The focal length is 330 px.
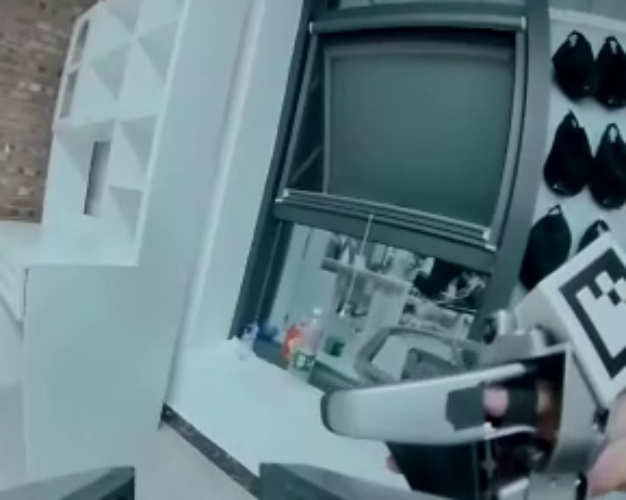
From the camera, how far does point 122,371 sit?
3.049 feet

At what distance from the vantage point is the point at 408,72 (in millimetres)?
1377

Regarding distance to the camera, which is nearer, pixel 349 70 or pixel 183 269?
pixel 183 269

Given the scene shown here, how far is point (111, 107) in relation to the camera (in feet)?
3.595

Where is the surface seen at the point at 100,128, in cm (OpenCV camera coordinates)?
(-87.3, -57.4, 120.4)

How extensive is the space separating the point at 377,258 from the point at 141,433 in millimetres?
1244

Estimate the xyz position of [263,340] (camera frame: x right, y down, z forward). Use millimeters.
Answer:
(-218, 422, 1488)

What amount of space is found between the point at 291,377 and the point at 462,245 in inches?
32.05

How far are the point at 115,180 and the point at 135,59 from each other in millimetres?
476

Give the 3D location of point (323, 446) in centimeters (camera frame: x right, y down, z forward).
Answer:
(7.1, 63.6, 99.0)

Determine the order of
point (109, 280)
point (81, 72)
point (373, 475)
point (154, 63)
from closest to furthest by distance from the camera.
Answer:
1. point (109, 280)
2. point (373, 475)
3. point (154, 63)
4. point (81, 72)

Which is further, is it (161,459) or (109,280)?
(161,459)

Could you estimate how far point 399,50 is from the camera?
53.61 inches

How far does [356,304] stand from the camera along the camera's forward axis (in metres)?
1.492

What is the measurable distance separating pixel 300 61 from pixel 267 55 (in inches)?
7.66

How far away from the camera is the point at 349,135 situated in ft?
5.100

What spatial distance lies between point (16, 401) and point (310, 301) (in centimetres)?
146.1

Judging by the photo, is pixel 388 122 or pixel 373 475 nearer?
pixel 373 475

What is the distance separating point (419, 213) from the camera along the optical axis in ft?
3.895

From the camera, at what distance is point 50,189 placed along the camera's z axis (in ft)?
4.426

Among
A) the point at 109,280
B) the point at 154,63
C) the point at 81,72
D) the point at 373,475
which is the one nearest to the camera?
the point at 109,280

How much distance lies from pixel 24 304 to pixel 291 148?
1173 mm

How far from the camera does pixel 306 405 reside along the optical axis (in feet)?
3.816
